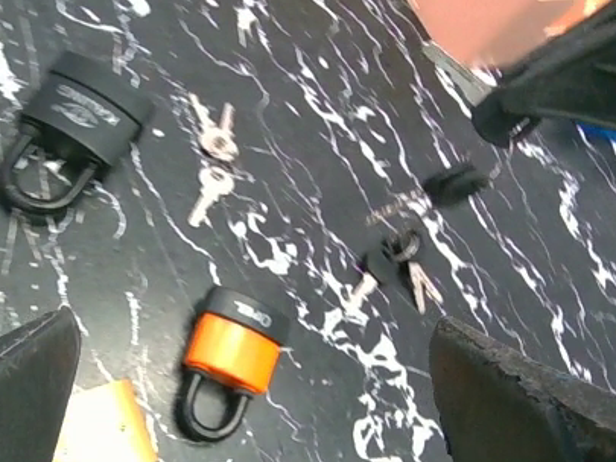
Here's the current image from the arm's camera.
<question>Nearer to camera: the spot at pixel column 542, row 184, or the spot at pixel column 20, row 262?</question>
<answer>The spot at pixel column 20, row 262</answer>
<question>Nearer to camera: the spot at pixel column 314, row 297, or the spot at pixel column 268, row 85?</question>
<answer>The spot at pixel column 314, row 297</answer>
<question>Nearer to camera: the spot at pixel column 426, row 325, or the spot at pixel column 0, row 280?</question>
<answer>The spot at pixel column 0, row 280</answer>
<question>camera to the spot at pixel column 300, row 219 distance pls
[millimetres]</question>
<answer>369 mm</answer>
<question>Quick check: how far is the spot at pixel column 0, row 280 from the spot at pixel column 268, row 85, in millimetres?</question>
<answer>219 mm</answer>
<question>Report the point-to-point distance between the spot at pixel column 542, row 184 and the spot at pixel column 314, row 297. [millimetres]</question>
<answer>264 mm</answer>
